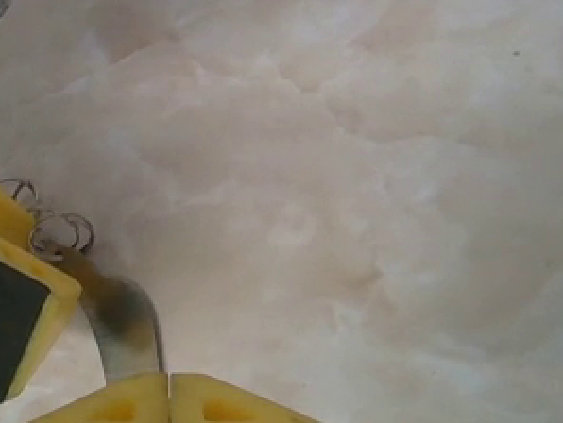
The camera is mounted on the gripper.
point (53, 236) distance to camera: 10.9in.
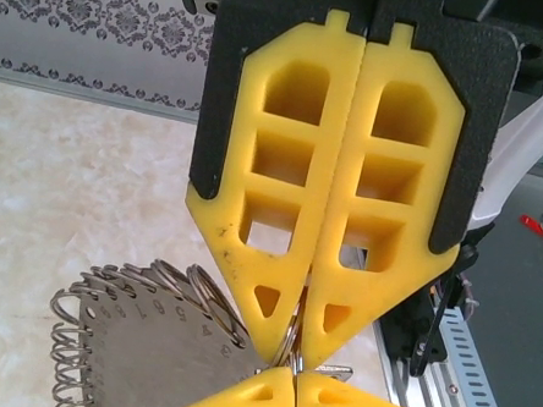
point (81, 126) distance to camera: 23.3in.
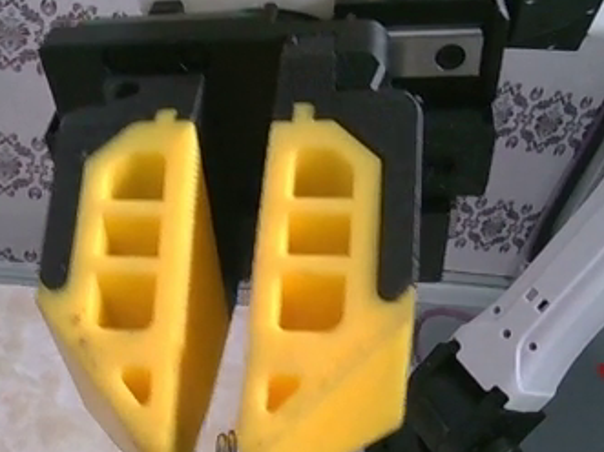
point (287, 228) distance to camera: 4.7in.
